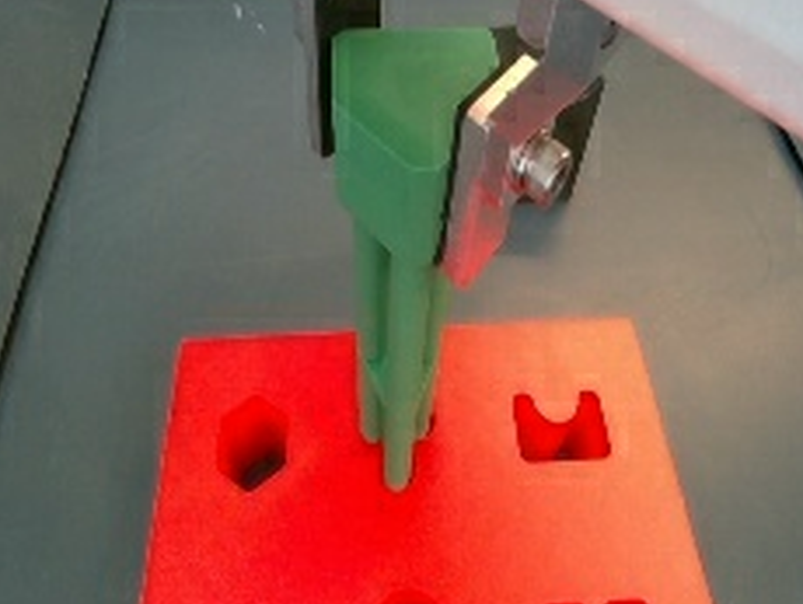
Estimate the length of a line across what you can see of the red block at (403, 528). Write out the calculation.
Real size ~ 22.6 cm
Opposite edges: (155, 528), (689, 528)
Size in the image = 689 - 155 = 534 px
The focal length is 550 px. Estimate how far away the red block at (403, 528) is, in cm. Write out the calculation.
Depth = focal length * real size / size in the image = 550 * 22.6 / 534 = 23.3 cm
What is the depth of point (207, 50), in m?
0.463
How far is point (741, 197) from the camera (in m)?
0.378
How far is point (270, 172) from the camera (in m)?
0.397
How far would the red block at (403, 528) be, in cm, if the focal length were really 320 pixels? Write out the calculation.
Depth = focal length * real size / size in the image = 320 * 22.6 / 534 = 13.5 cm
